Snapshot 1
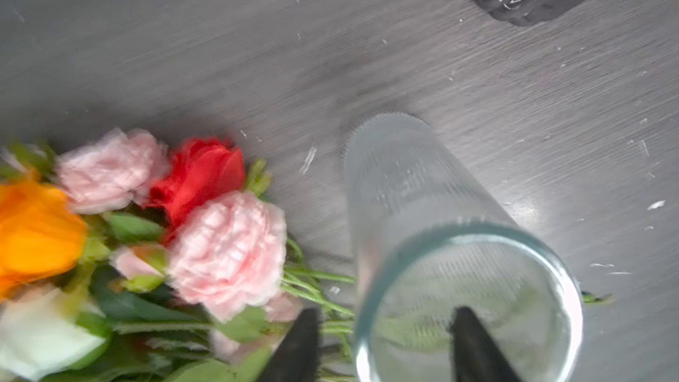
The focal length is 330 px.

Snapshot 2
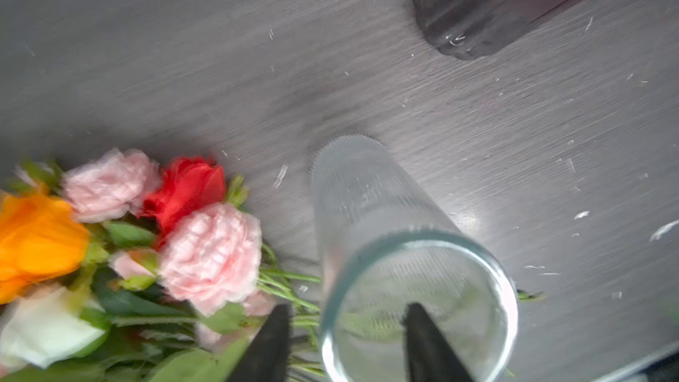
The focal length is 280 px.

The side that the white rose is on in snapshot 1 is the left.
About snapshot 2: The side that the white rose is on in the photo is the left.
